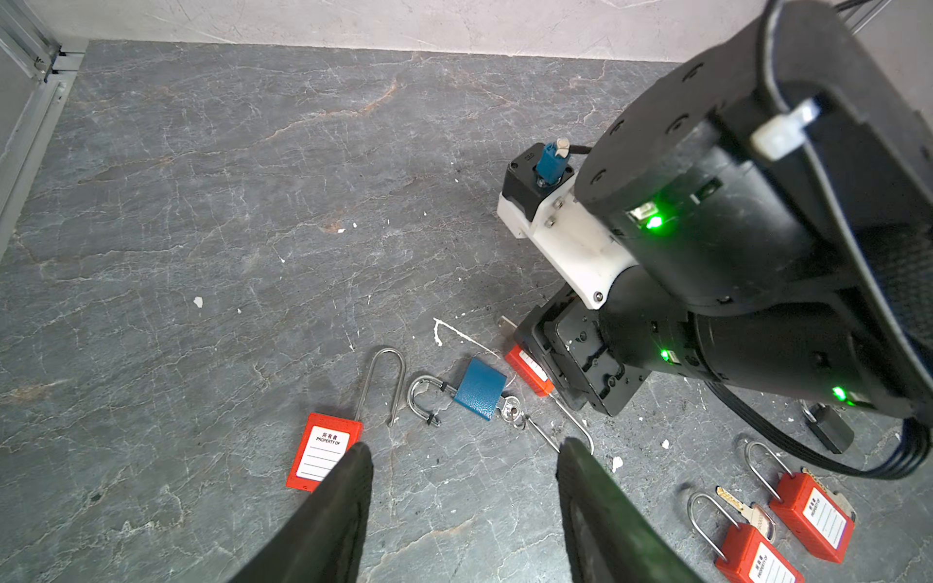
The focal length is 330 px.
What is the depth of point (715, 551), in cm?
26.2
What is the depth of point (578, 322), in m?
0.189
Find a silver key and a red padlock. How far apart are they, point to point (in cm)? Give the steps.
Silver key: pixel (753, 513), depth ≈ 27.8 cm
Red padlock: pixel (802, 505), depth ≈ 26.8 cm
Offset across the image ≈ 3.4 cm
Depth offset = 27.8 − 26.8 = 1.0 cm
Total distance = √(offset across the image² + depth offset²) = √(3.4² + 1.0²) = 3.5 cm
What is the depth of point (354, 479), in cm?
8.1
